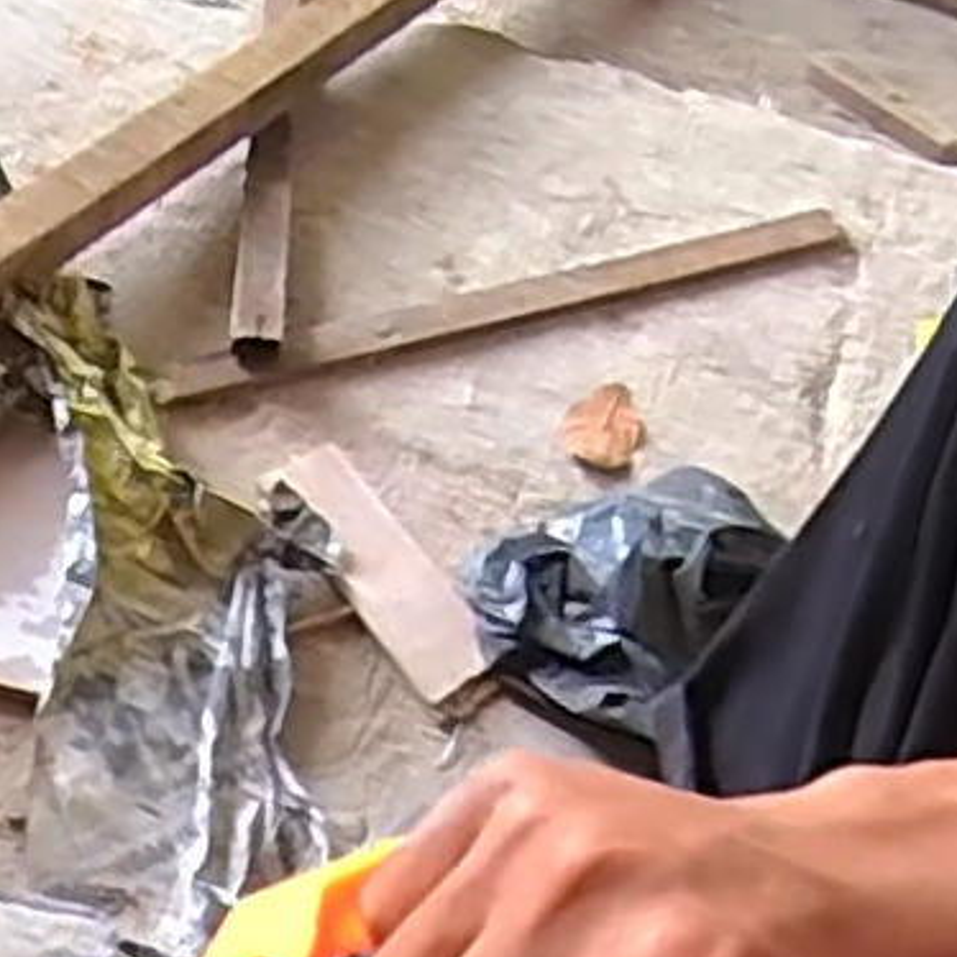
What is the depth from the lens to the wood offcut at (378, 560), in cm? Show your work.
Opposite edges: (293, 456), (473, 686)
True size parallel to the image plane ~ 17.1 cm
Size in pixels = sqrt((473 - 293)**2 + (686 - 456)**2) = 292 px
Focal length ~ 1530 px
Depth = focal length * true size / size in pixels = 1530 * 17.1 / 292 = 89.6 cm
